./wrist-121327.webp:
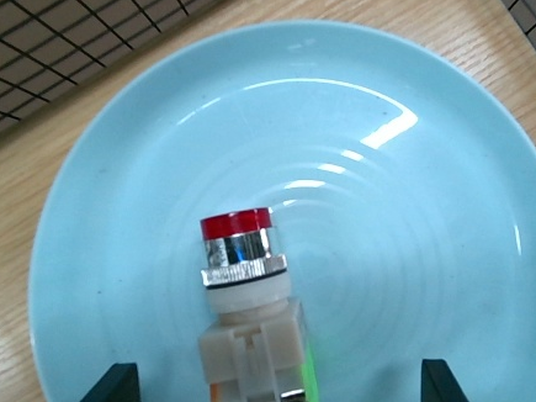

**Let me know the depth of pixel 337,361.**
17.5 cm.

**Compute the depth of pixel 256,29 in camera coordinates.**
16.8 cm.

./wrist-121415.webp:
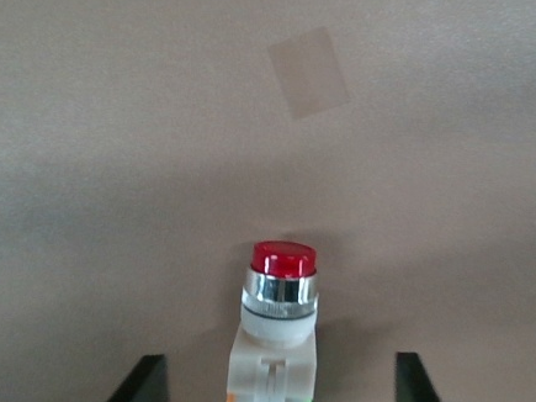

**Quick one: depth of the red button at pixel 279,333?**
16.7 cm.

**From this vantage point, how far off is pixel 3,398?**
20.9 cm.

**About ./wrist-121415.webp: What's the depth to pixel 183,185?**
18.9 cm.

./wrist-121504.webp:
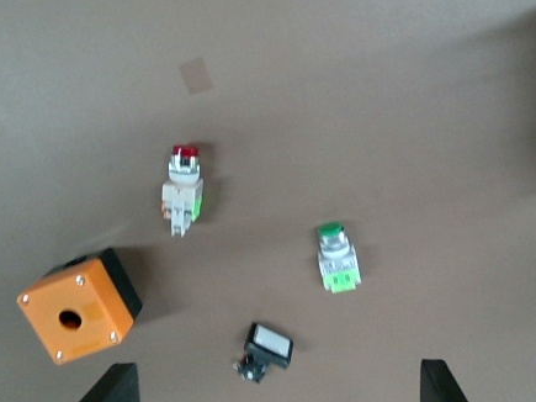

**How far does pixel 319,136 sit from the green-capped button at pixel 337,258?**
12.0 cm.

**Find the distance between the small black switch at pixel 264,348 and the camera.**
49.4 cm.

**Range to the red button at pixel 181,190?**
44.7 cm.

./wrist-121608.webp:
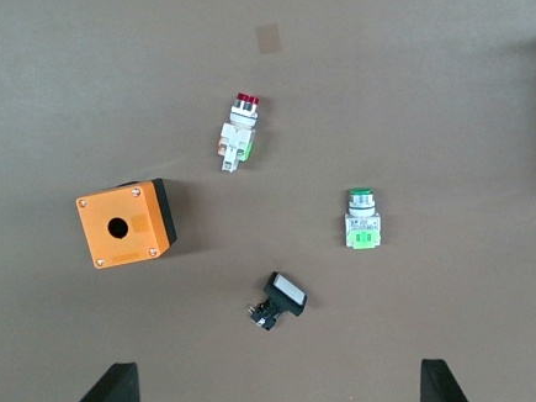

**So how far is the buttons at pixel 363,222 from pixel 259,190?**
12.2 cm.

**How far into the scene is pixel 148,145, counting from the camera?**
55.0 cm.

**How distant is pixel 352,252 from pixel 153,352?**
27.3 cm.

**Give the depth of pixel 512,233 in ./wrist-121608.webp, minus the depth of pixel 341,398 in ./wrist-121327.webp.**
35.1 cm.

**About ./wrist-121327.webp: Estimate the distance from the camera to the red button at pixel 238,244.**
15.7 cm.

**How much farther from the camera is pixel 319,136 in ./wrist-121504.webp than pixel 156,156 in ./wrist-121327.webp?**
27.8 cm.

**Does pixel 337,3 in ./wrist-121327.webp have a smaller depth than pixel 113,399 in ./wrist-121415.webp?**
No.

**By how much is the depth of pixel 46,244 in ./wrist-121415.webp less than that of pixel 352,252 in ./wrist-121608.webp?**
35.3 cm.

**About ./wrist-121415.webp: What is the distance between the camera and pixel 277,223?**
19.0 cm.

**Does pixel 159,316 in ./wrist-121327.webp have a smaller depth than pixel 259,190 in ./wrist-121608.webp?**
Yes.

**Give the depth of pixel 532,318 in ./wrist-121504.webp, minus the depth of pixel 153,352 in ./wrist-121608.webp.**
-10.1 cm.

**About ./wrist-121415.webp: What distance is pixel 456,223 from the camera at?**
18.6 cm.

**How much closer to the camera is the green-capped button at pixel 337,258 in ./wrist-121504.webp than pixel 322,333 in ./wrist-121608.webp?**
10.9 cm.

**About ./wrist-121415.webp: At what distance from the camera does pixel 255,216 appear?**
19.0 cm.

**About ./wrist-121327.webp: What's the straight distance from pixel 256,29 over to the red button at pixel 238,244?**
7.6 cm.

